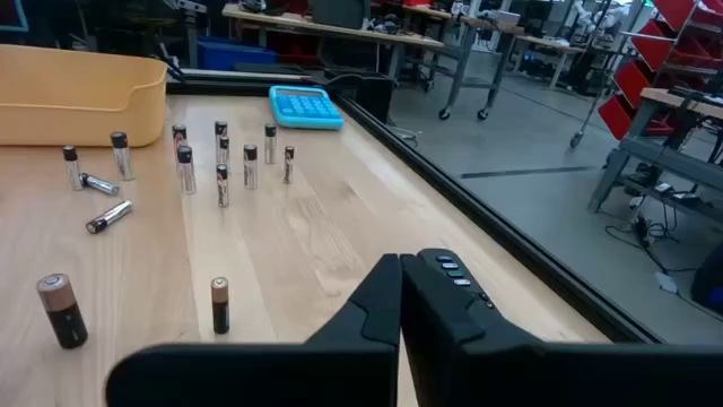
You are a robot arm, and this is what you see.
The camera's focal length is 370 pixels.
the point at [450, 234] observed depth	38.5 centimeters
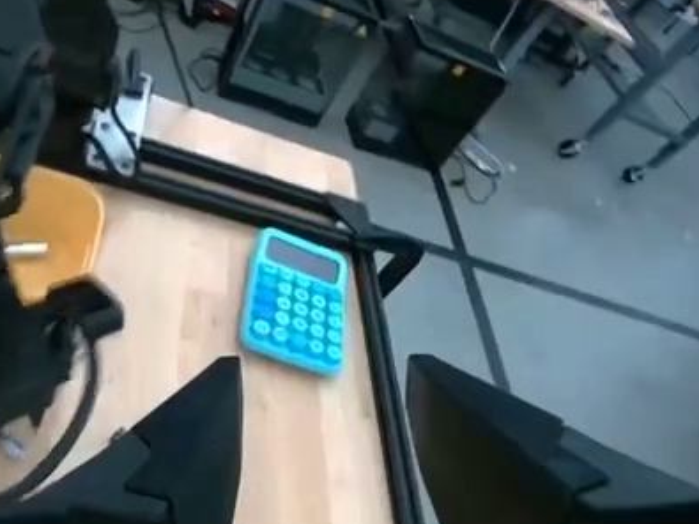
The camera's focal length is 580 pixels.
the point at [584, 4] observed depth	272.9 centimeters
